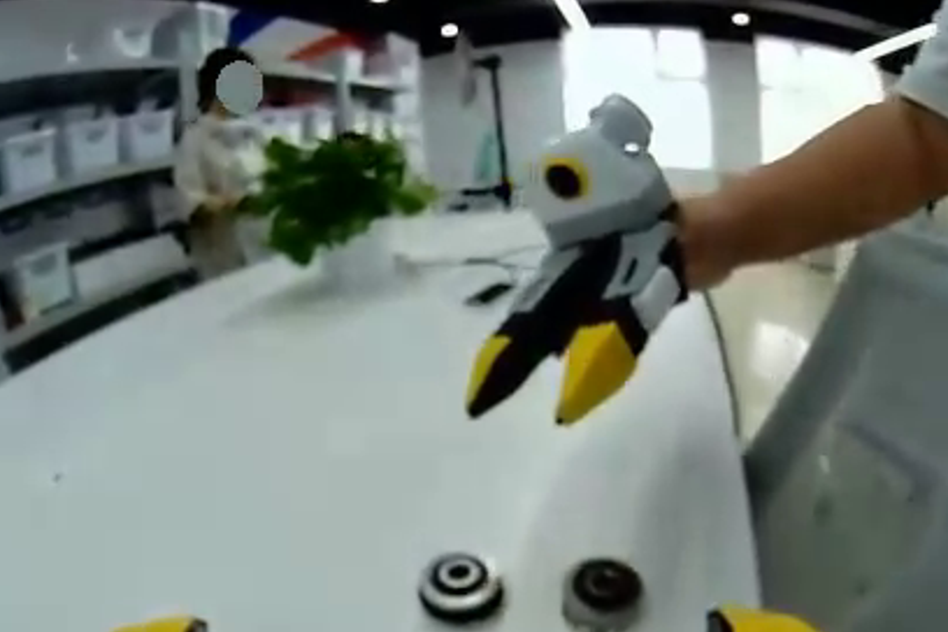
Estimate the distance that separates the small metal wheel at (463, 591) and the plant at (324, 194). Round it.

I'd say 29 inches.

